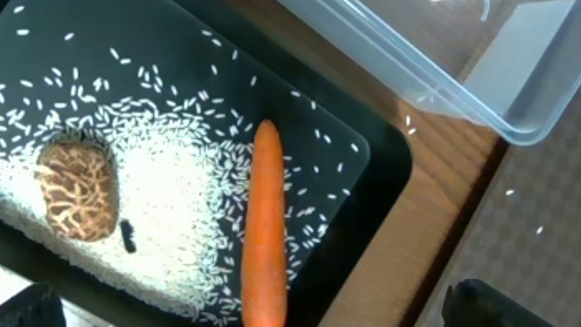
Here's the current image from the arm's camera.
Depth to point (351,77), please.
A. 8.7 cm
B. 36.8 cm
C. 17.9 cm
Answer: B
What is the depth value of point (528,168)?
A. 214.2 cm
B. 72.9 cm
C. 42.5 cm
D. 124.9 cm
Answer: C
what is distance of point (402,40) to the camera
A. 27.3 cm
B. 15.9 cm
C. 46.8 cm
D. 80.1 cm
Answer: A
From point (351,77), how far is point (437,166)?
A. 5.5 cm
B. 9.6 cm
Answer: B
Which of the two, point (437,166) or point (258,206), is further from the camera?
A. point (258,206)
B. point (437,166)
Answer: B
